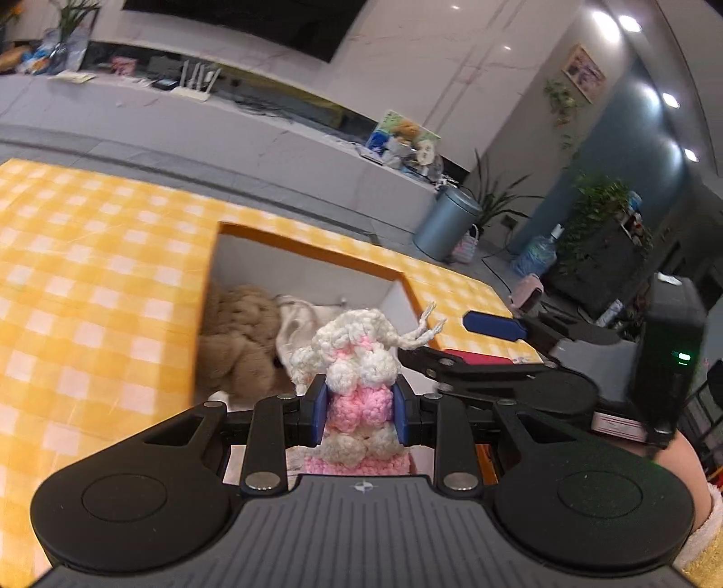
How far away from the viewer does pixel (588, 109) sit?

6.2 feet

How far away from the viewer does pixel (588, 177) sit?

7.2 feet

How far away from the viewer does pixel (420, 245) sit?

6.4 feet

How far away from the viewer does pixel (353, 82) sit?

5.2 feet

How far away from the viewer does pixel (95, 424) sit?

0.7 feet

